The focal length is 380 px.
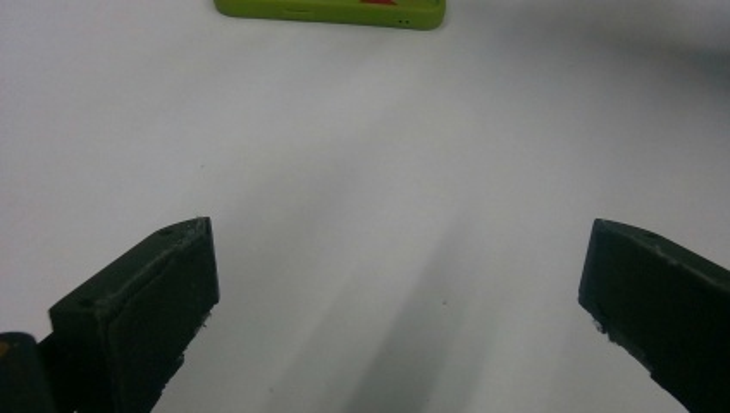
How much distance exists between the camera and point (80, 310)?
0.053 m

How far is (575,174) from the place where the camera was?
0.195 m

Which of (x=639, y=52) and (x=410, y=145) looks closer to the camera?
(x=410, y=145)

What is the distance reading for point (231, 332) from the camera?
13.9 cm

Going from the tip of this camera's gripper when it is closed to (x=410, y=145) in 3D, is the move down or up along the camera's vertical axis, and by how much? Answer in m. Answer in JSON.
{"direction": "up", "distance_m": 0.039}

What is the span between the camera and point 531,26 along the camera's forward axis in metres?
0.262

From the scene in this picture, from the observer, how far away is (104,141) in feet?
0.586

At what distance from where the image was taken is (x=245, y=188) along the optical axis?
0.564 feet

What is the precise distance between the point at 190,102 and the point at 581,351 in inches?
8.54

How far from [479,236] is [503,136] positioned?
0.066 meters

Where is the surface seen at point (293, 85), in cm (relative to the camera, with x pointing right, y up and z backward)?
(-4.0, 6.8, -21.0)

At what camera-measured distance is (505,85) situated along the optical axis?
22.7cm

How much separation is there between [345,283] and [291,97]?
0.110m

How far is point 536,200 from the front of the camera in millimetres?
184

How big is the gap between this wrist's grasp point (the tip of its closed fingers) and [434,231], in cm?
6.0

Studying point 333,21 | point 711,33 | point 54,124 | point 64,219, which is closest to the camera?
point 64,219

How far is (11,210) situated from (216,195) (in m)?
0.083

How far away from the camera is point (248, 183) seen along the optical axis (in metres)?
0.174

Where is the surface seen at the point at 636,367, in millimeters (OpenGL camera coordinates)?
(107, -64, -146)

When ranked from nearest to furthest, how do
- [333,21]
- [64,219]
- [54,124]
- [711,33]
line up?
[64,219] → [54,124] → [333,21] → [711,33]

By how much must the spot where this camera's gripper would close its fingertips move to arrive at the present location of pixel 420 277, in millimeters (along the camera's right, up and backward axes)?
(14, -23, -44)

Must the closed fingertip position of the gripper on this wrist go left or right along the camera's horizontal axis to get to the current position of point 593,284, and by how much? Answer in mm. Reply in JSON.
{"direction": "right", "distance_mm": 42}

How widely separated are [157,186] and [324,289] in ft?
0.297

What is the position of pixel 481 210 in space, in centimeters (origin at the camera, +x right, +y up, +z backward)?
(5.5, -0.2, -17.8)

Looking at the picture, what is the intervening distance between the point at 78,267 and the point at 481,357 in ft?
0.529

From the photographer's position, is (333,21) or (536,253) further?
(333,21)

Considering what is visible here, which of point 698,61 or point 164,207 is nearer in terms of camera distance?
point 164,207
